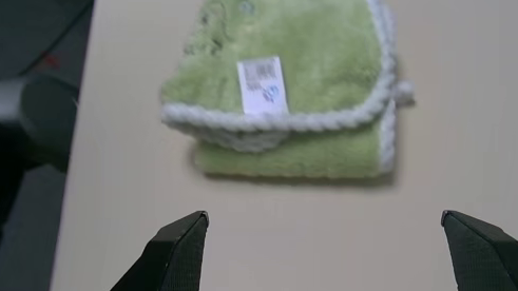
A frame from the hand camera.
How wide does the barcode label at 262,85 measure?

approx. 1.0 inches

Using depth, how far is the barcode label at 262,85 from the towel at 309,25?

approx. 2.4 inches

